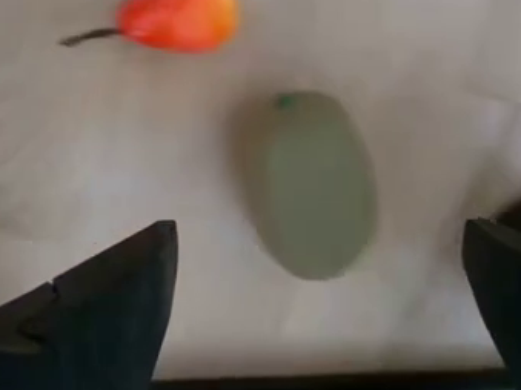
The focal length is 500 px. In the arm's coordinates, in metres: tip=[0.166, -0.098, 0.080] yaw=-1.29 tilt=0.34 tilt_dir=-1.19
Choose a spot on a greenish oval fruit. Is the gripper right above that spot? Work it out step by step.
Greenish oval fruit: pixel (311, 185)
Spot straight below the gripper: (221, 131)
Offset right in the picture ~ 0.022 m
Offset up in the picture ~ -0.010 m
Picture right, in the arm's axes = (cos(yaw), sin(yaw)) = (cos(-1.29), sin(-1.29)) = (0.277, -0.961)
Picture up, in the arm's axes = (-sin(yaw), cos(yaw)) = (0.961, 0.277)
Move = offset right * picture right + offset up * picture up = 0.022 * (0.277, -0.961) + (-0.010) * (0.961, 0.277) = (-0.004, -0.024) m
Goal = tip + move = (0.166, -0.098) + (-0.004, -0.024) = (0.162, -0.122) m
Distance to move = sqrt((-0.004)**2 + (-0.024)**2) = 0.024 m
Lined up (within 0.02 m)? 0.024 >= 0.02, so no
